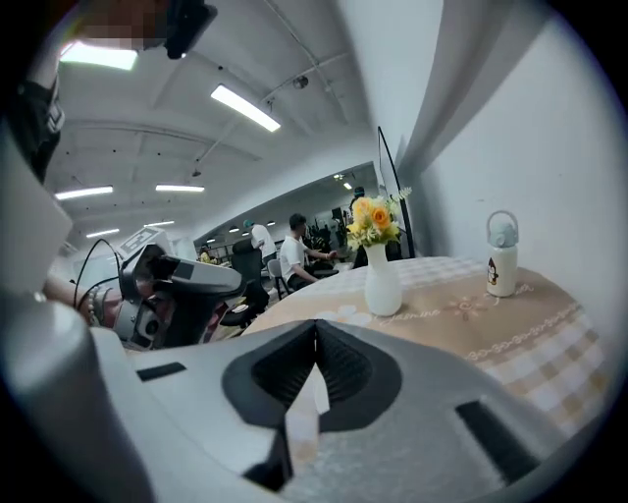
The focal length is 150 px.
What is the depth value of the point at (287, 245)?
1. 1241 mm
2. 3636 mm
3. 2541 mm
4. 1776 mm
4.
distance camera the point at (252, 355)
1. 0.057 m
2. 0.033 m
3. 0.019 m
1.
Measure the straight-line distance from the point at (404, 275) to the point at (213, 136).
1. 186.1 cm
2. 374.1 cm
2.
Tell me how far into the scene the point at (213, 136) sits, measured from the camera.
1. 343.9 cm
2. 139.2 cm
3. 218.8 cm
3.
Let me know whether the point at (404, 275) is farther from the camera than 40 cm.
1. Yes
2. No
1.
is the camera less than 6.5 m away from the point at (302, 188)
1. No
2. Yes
2.
